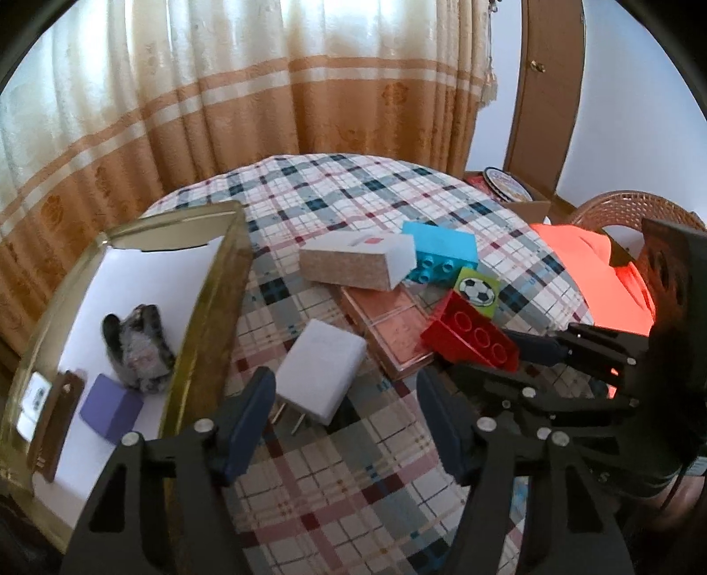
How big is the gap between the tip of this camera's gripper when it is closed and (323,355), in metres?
0.022

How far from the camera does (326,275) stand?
196mm

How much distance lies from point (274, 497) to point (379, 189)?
32.4 centimetres

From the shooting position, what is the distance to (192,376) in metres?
0.113

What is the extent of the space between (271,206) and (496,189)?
91.1 cm

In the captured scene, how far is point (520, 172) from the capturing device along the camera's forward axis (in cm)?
114.8

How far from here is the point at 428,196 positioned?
0.971 feet

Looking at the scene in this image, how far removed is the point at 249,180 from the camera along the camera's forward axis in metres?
0.344

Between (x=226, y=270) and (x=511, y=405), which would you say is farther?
(x=226, y=270)

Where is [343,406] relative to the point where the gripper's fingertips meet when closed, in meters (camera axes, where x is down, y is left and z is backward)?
(0.026, 0.001, -0.019)

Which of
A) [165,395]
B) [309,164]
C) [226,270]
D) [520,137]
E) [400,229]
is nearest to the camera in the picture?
[165,395]

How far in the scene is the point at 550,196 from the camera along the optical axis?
1.493 meters

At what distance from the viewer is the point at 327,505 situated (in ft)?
0.360

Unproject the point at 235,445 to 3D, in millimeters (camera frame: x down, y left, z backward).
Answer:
(42, 33, -67)

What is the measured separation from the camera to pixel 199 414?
0.373 ft

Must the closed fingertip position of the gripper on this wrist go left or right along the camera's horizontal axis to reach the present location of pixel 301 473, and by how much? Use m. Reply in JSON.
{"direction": "left", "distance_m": 0.024}

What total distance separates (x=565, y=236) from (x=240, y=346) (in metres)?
0.601

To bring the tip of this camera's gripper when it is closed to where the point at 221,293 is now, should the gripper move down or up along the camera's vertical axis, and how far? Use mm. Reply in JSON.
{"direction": "up", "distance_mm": 40}

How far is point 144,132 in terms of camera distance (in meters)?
0.349

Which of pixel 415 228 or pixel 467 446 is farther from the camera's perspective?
pixel 415 228

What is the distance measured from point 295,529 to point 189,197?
404mm

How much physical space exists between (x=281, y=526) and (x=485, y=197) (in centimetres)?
37.9

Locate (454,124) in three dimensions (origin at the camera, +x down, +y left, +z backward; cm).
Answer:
(-55.0, -33.7, -65.3)

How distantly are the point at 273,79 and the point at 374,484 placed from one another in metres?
0.614

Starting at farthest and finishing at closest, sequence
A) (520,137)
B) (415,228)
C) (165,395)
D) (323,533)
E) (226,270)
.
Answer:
(520,137), (415,228), (226,270), (165,395), (323,533)

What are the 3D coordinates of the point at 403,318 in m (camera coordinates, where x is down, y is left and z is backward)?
(0.010, -0.036, -0.169)
